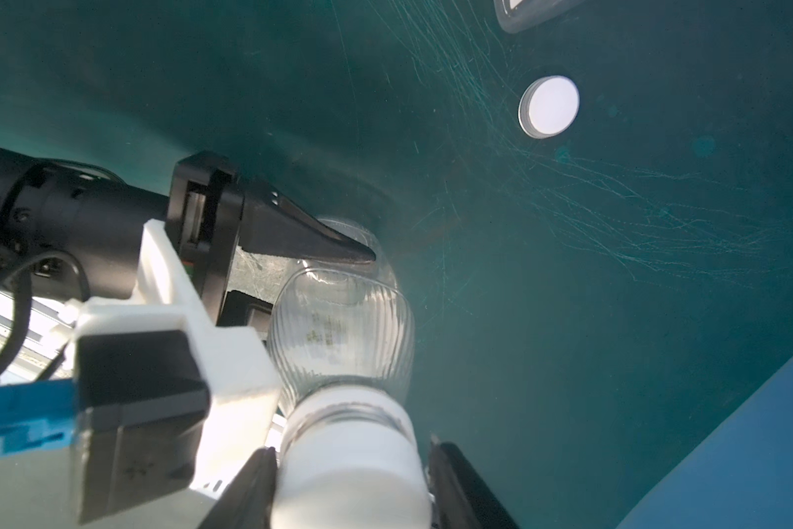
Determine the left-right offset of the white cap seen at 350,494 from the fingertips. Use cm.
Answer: Maybe 0.5 centimetres left.
